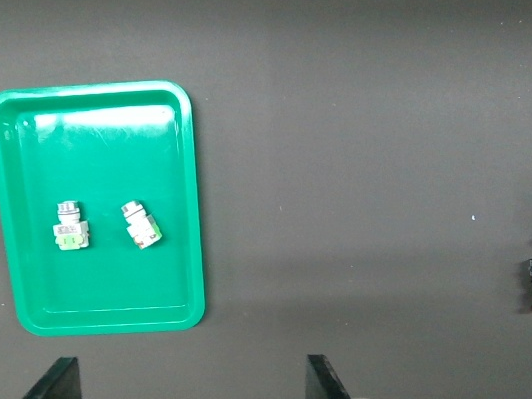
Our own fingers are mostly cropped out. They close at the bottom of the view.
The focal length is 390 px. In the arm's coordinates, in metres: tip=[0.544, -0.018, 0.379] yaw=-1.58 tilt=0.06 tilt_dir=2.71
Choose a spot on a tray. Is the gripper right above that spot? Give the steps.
Tray: pixel (96, 286)
Going straight down, the gripper lands at: (219, 239)
Offset right in the image ~ -0.177 m
Offset up in the image ~ -0.065 m
Image right, in the arm's axes = (cos(yaw), sin(yaw)) = (cos(-1.58), sin(-1.58)) = (-0.009, -1.000)
Image up, in the arm's axes = (-sin(yaw), cos(yaw)) = (1.000, -0.009)
Move = offset right * image right + offset up * image up = -0.177 * (-0.009, -1.000) + (-0.065) * (1.000, -0.009) = (-0.063, 0.178) m
New position = tip + move = (0.544, -0.018) + (-0.063, 0.178) = (0.481, 0.160) m
Distance to move = sqrt((-0.063)**2 + 0.178**2) = 0.189 m
Lined up (within 0.02 m)? 0.189 >= 0.02, so no
